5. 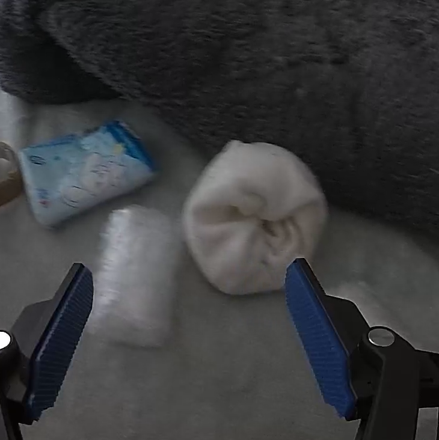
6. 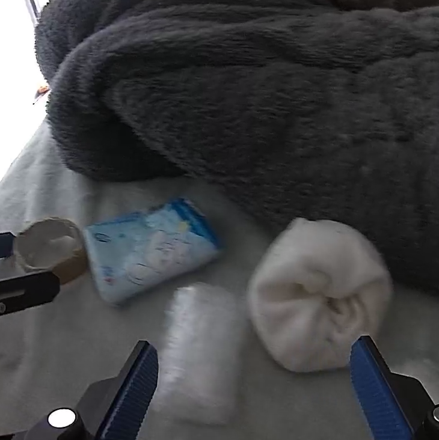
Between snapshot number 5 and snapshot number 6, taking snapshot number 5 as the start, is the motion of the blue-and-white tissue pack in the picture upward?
no
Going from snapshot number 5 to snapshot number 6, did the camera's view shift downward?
no
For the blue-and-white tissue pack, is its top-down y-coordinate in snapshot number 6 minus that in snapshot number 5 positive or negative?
positive
